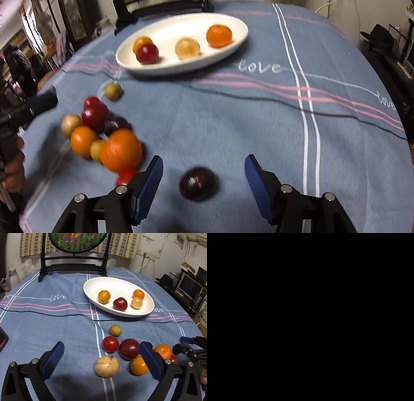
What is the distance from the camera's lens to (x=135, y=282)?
19.08 inches

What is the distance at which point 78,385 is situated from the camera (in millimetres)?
115

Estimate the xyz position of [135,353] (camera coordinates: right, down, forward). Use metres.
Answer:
(0.059, 0.066, 0.151)

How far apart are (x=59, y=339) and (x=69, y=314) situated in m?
0.075

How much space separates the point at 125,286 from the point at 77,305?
24.6 cm

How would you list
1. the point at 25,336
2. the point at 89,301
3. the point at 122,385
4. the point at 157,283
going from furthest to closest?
1. the point at 157,283
2. the point at 89,301
3. the point at 25,336
4. the point at 122,385

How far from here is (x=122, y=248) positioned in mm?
797

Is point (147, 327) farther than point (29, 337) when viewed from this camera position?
Yes

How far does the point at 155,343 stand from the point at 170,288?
1158 mm

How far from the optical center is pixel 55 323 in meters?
0.199

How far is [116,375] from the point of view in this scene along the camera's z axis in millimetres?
140

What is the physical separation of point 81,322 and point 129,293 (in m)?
0.250

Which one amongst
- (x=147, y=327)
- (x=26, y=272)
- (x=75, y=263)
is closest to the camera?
(x=147, y=327)

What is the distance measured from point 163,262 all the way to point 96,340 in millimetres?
1579

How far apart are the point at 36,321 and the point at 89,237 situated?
1.465 ft

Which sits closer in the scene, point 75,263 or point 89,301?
point 89,301

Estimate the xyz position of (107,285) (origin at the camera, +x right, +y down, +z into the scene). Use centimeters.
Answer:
(1.6, -13.2, 37.5)

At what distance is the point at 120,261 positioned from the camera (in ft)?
3.387

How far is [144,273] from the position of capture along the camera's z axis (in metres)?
1.171

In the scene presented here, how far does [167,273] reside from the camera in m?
1.190

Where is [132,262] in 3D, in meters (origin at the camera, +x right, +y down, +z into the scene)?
(0.399, -0.726, 1.058)

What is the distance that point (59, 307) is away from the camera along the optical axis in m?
0.234

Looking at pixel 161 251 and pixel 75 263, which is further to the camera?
pixel 161 251
